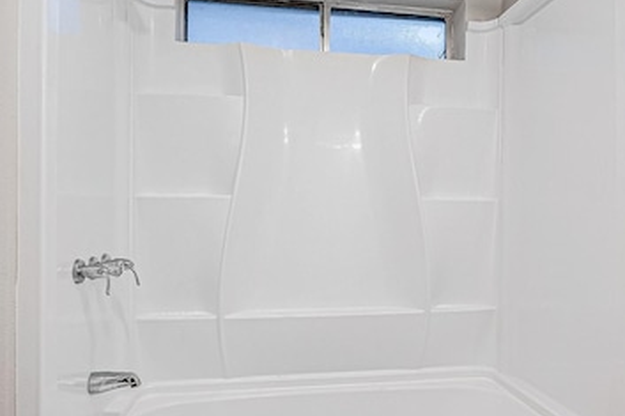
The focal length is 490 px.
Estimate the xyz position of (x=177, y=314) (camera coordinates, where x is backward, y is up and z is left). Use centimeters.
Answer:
(-204, -44, 55)

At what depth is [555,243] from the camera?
1753 millimetres

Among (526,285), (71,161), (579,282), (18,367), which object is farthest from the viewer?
(526,285)

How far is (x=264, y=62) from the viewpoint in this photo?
6.76 feet

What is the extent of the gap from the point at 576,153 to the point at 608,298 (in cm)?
51

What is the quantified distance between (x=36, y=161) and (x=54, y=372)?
1.62 ft

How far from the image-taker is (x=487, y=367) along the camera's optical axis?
216 cm

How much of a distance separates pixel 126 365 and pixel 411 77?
1696 millimetres

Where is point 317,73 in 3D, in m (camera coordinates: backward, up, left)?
(-2.11, 0.58, -0.03)

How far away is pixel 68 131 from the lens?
133cm

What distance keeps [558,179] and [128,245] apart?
168 centimetres

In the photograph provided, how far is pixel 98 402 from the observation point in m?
1.60

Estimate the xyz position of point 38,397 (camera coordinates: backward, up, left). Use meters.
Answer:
(-1.09, -0.42, 0.60)

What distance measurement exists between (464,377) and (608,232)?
0.99m

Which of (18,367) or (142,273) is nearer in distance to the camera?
(18,367)

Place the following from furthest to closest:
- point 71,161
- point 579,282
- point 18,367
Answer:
1. point 579,282
2. point 71,161
3. point 18,367

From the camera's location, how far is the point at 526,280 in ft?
6.42

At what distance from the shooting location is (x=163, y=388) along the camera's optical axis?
1.98 m

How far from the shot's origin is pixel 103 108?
1688mm

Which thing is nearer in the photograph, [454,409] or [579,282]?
[579,282]

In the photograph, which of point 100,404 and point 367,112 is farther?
point 367,112

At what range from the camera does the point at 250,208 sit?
206 centimetres

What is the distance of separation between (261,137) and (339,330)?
0.89m
